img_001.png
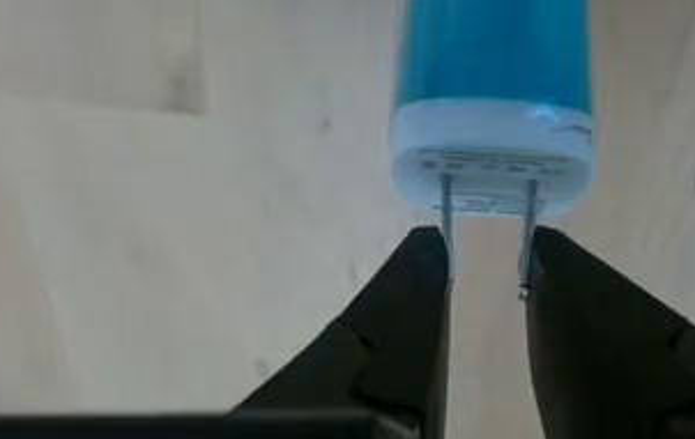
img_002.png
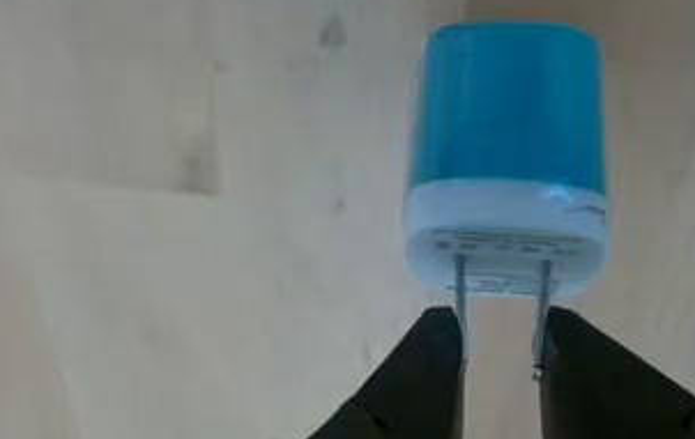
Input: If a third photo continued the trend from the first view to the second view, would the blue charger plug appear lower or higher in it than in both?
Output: lower
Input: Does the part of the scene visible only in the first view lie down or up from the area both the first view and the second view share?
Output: down
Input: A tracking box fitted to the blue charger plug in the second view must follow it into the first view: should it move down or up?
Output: up
